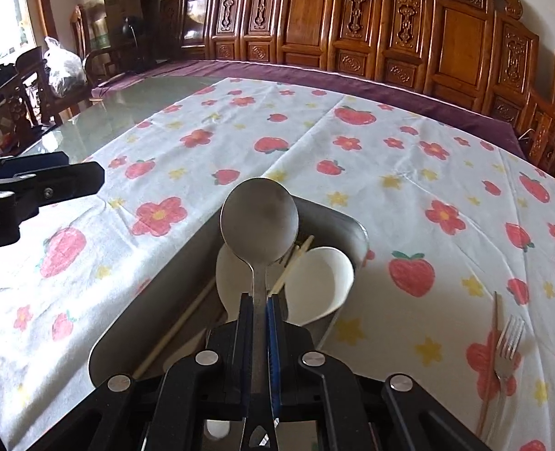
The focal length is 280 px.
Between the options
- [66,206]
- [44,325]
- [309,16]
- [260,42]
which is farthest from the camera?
[260,42]

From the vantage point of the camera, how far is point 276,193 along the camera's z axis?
0.524 feet

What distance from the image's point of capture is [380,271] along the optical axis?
0.829 ft

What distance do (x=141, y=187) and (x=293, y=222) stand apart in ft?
0.915

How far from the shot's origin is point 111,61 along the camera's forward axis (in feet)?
4.209

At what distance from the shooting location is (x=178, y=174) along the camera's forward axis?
367 millimetres

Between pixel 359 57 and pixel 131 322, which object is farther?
pixel 359 57

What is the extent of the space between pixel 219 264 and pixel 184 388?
16.5 cm

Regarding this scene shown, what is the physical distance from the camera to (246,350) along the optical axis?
85mm

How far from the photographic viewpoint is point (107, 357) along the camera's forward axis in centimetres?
15.2

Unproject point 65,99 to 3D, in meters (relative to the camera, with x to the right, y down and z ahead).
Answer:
(-1.264, -0.783, 1.216)

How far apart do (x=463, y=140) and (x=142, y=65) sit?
1755mm

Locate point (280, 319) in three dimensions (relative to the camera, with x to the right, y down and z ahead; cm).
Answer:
(0.1, 3.5, 10.2)

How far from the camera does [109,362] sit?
6.04 inches

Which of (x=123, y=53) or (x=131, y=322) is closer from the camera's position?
(x=131, y=322)

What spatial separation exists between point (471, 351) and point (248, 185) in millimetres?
233

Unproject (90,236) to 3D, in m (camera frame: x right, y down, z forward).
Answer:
(-0.227, 0.012, 0.290)

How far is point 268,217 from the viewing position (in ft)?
0.508

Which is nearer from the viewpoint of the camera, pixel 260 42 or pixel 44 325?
pixel 44 325

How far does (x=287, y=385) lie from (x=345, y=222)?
16.8cm

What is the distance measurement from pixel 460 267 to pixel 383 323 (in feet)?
0.381

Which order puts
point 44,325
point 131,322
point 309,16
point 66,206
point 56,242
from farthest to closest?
point 309,16 > point 66,206 > point 56,242 > point 44,325 > point 131,322

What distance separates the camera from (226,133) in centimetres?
44.8
